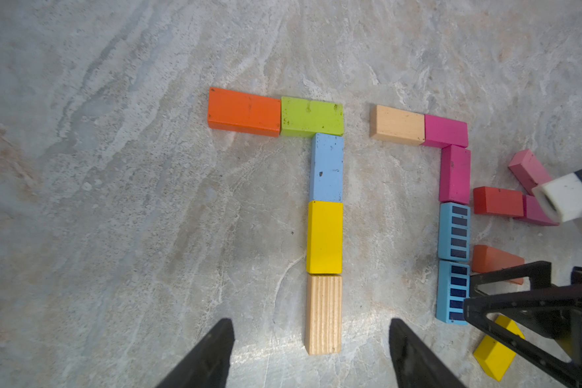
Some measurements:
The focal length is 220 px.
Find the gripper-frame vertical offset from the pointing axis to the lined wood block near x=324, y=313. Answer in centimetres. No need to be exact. down 8 centimetres
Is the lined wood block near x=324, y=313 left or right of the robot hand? right
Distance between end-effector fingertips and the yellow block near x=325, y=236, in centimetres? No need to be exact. 11 centimetres
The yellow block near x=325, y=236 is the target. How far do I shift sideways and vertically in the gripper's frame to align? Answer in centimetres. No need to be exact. right 1 centimetre, down 3 centimetres
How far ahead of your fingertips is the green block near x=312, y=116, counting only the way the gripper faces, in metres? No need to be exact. 0.16 metres
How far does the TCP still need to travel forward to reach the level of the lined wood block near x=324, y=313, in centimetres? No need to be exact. 7 centimetres
